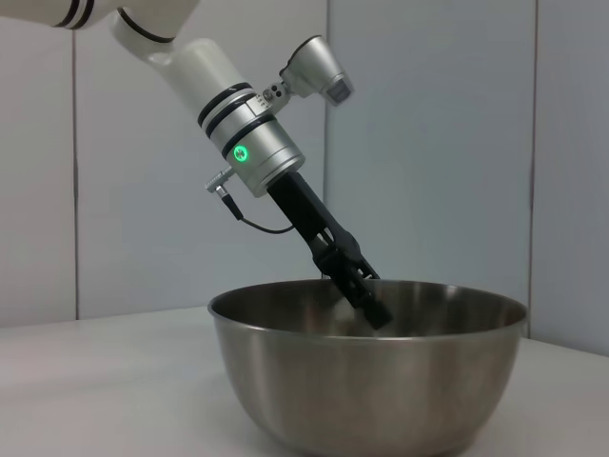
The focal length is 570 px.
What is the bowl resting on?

The bowl is resting on a white surface.

What's the camera's distance to the bowl @ (370, 389)?

0.319m

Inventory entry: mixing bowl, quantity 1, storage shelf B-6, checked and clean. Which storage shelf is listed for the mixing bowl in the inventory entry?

The mixing bowl is listed under storage shelf B-6.

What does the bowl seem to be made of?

The bowl seems to be made of metal, probably stainless steel.

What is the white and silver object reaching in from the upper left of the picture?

It is a robot arm.

